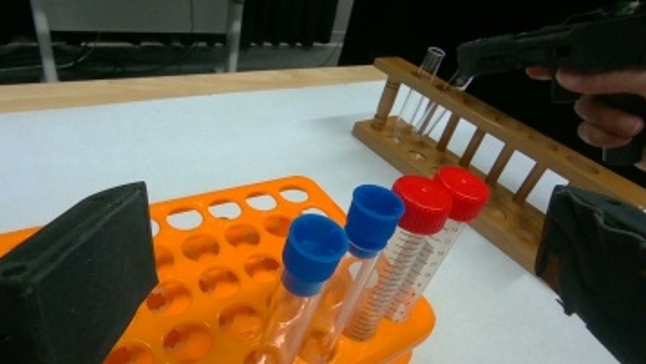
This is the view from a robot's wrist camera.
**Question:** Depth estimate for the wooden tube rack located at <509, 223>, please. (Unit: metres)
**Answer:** 0.325 m

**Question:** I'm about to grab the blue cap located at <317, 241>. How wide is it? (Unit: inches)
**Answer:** 0.5 in

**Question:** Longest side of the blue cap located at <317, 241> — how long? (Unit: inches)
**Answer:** 0.9 in

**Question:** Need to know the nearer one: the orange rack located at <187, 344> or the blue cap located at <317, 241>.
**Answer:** the blue cap

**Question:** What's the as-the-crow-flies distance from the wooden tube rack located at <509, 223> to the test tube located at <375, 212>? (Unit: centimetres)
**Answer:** 25.4 cm

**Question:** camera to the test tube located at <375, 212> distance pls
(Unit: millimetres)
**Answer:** 119 mm

